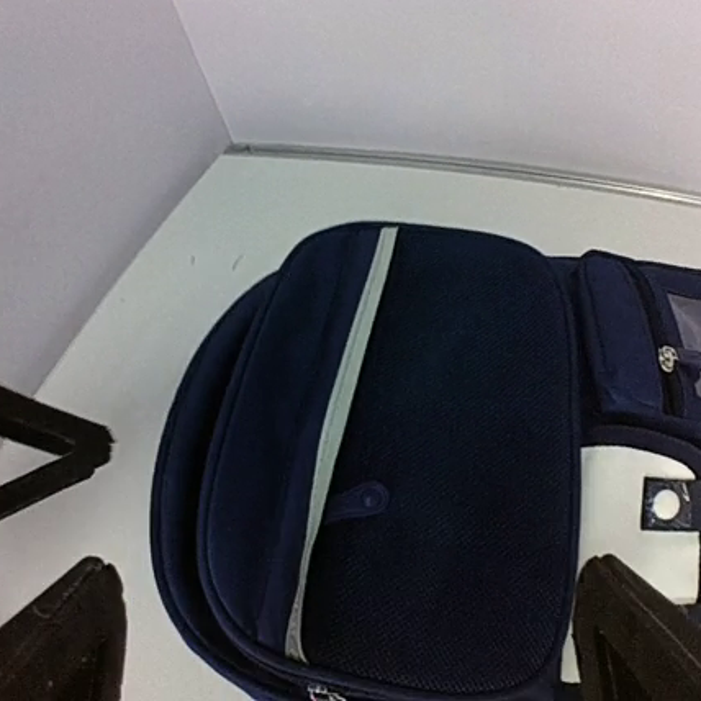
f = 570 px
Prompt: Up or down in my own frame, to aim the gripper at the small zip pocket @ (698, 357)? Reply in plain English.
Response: Move the gripper down.

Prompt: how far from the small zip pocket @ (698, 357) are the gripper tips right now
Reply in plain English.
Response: It measures 25.3 centimeters.

